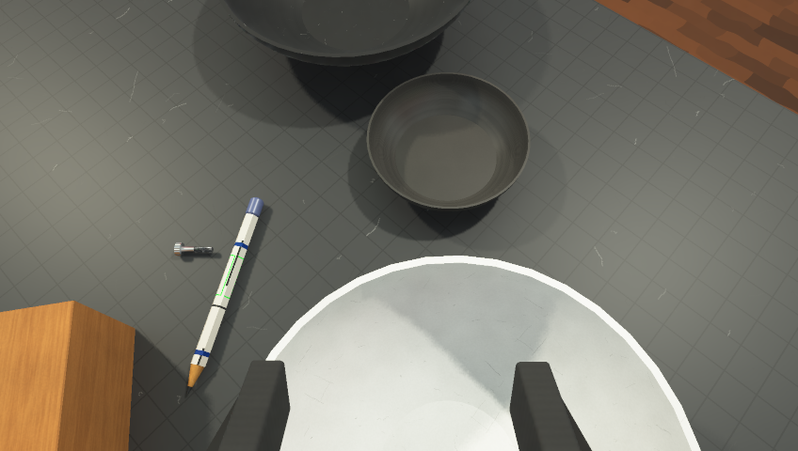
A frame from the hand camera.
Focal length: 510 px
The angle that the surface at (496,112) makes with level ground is 52°.
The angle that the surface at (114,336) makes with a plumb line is 0°.
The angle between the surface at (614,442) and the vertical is 28°.
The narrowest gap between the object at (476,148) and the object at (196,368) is 66 millimetres.
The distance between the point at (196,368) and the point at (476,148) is 192 millimetres.
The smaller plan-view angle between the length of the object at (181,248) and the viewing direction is 85°.
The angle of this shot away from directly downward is 25°.
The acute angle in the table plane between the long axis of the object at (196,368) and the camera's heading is 15°.
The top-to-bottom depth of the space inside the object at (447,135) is 21 millimetres.
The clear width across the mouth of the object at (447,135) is 87 millimetres.
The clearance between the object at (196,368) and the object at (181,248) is 11 millimetres.
